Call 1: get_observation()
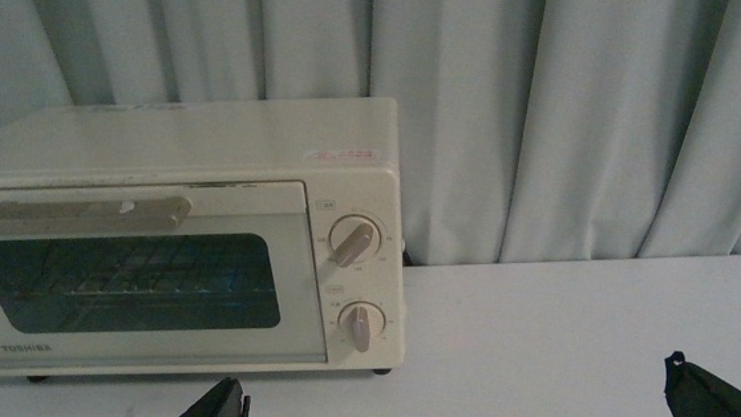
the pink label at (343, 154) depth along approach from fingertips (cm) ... 29
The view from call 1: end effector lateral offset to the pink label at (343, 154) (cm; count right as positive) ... -4
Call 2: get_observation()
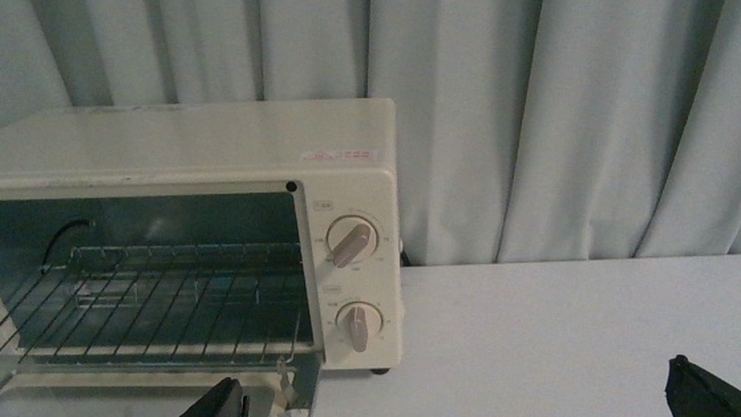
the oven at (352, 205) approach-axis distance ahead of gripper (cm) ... 26
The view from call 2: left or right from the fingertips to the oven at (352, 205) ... left
